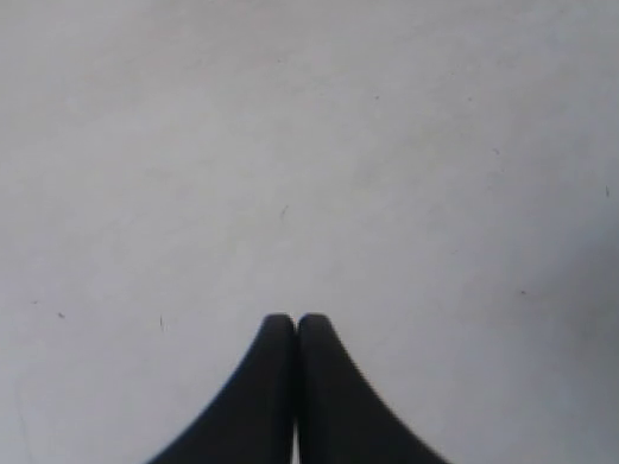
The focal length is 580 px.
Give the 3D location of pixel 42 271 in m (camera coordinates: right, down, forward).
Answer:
(-0.135, 0.020, 0.294)

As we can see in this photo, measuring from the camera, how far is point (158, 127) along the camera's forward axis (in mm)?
319

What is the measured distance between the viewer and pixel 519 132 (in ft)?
1.088

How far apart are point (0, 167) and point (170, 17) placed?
12.8 cm

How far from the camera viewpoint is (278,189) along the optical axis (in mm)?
314

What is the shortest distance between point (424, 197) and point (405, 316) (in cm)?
6.5

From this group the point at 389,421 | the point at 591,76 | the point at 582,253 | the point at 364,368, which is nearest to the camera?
the point at 389,421

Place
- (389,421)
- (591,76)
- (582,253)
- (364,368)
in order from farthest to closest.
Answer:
(591,76)
(582,253)
(364,368)
(389,421)

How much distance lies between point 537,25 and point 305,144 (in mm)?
161

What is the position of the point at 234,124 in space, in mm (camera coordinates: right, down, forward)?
(-42, -60, 322)

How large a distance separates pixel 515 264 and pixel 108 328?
8.22 inches

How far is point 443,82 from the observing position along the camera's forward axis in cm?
33.8

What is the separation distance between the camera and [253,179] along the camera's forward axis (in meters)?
0.314

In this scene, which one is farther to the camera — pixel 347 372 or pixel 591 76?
pixel 591 76

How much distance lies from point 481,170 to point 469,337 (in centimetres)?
9.1

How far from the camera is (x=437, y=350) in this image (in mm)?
296

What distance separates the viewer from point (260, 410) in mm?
82

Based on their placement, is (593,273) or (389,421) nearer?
(389,421)

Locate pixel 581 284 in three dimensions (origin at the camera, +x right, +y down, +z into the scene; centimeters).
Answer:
(14.0, 2.6, 31.0)

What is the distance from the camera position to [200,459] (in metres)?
0.069

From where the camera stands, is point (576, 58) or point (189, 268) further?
point (576, 58)

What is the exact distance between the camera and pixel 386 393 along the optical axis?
0.948 feet

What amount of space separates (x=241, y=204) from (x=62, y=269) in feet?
0.315
